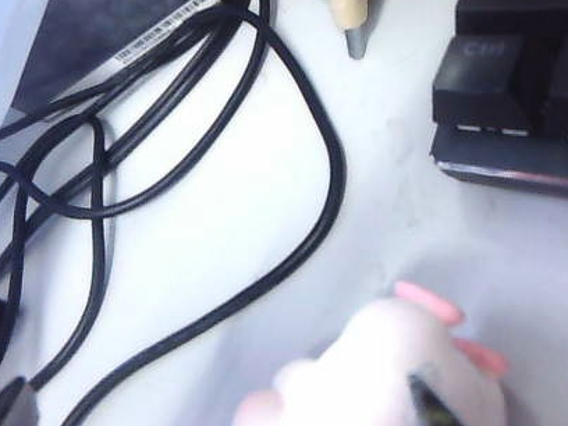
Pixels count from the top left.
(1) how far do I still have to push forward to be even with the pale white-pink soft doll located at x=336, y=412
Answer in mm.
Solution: 10mm
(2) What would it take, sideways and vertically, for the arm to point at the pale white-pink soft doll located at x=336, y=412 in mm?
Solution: 19mm right / 21mm down
